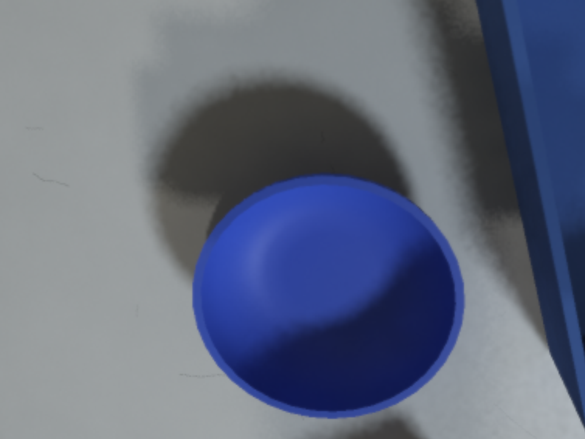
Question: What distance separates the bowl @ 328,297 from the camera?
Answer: 246 mm

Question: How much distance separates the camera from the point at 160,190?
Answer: 242 mm

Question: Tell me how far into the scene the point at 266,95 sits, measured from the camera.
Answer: 225 mm

